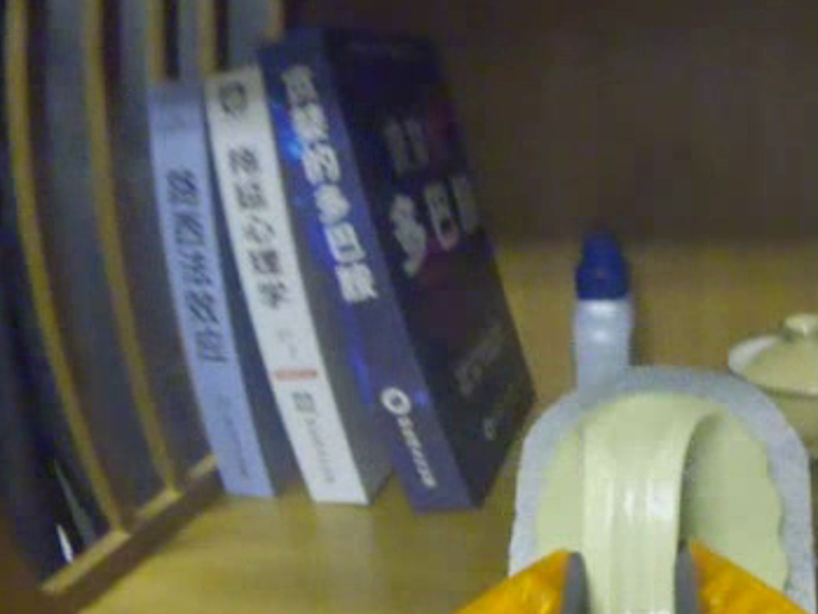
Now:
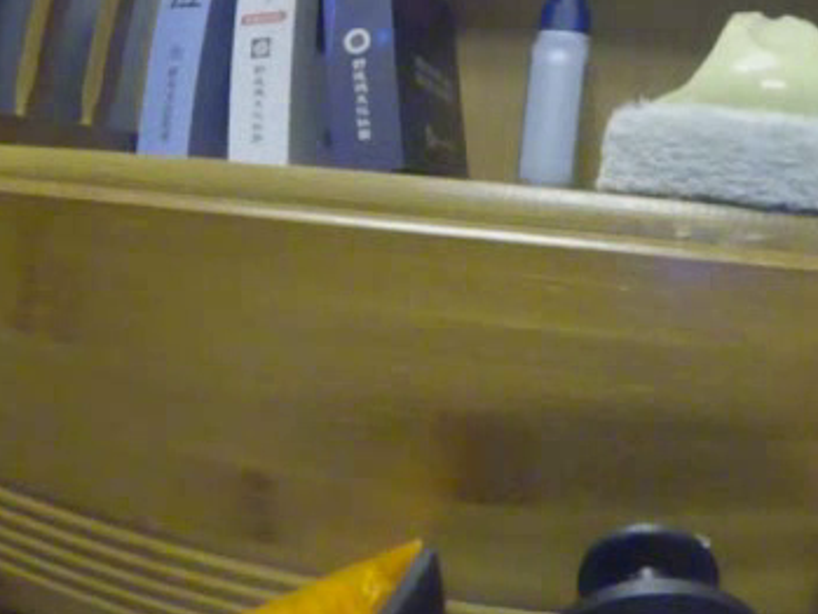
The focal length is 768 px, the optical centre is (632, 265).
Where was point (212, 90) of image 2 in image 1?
[272, 438]
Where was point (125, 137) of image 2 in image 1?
[208, 478]
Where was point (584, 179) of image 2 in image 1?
hidden
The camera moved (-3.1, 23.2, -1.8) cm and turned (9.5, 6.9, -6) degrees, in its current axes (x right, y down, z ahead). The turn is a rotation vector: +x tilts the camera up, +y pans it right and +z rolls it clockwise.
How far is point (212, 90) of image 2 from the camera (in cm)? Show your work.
Match in image 1: (272, 438)
Lens distortion: too large to triangulate
Depth by eye ≈ 33.2 cm
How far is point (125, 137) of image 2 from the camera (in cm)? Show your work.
Match in image 1: (208, 478)
Lens distortion: too large to triangulate
Depth by eye ≈ 31.8 cm
